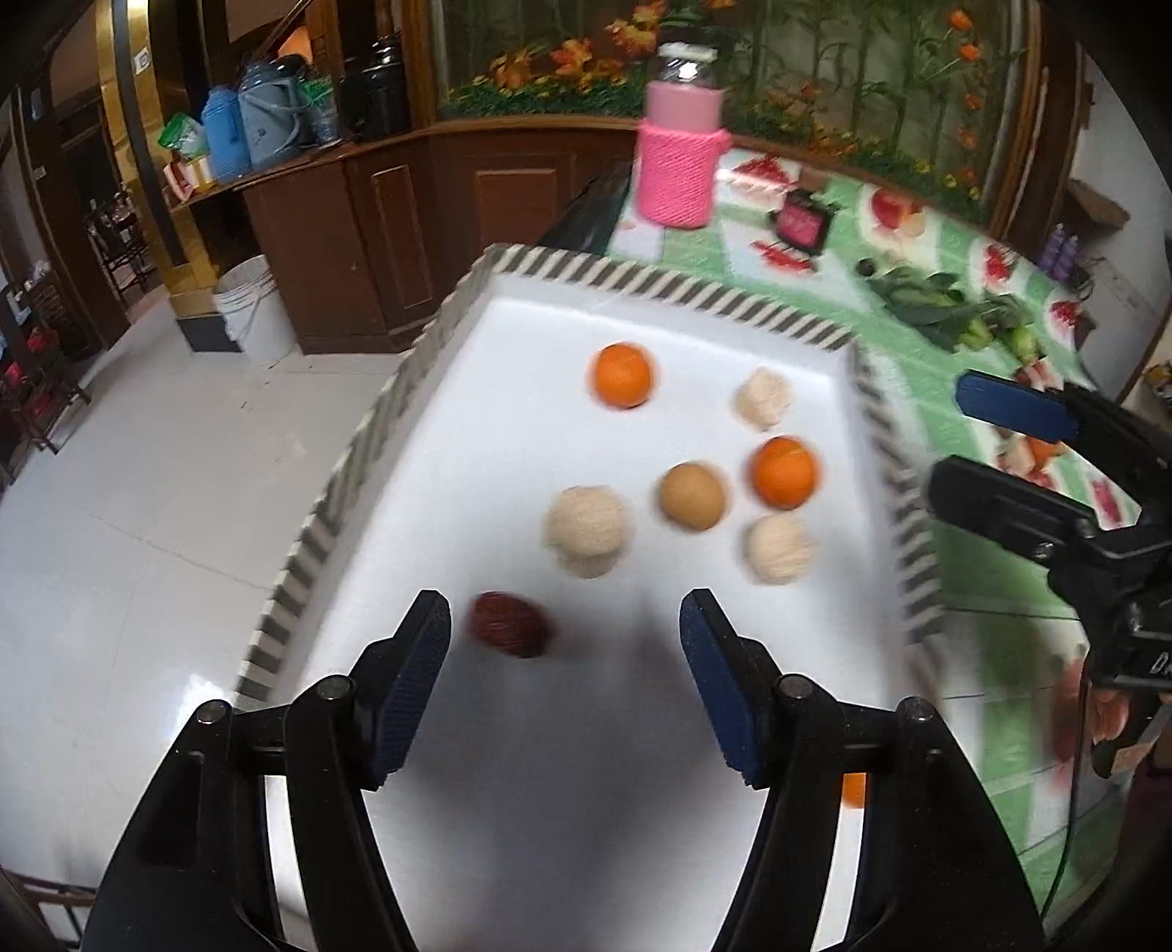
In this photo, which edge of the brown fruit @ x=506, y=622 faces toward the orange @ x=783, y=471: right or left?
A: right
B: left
A
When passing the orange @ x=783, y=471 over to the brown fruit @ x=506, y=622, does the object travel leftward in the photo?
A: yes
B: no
A
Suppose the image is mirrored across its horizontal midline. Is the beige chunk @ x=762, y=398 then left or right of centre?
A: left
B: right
B
